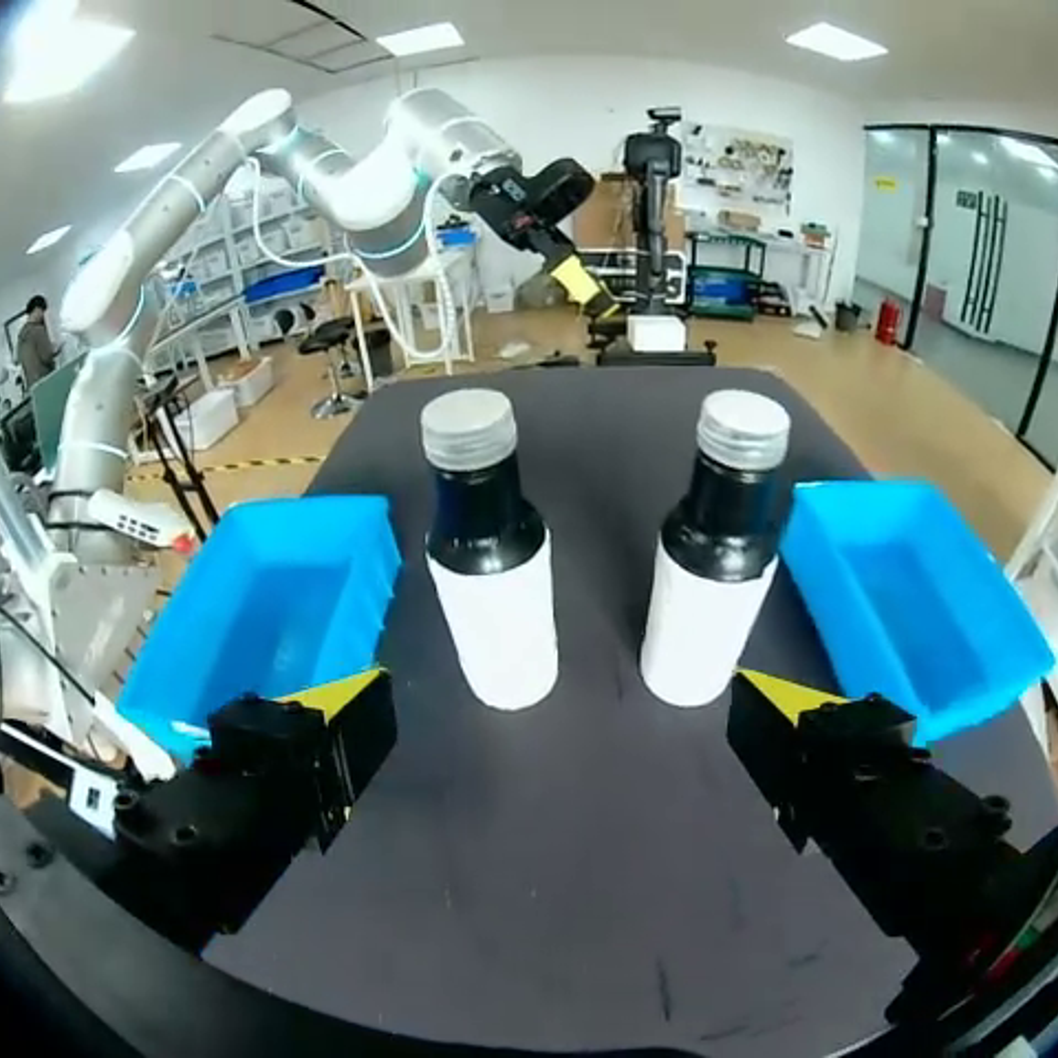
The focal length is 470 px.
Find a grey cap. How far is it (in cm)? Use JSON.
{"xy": [468, 424], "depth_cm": 17.7}
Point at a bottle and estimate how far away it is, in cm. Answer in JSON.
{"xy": [719, 545], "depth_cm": 21.0}
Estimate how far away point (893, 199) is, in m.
2.925
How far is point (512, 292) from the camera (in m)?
3.703
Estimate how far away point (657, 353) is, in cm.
243.5
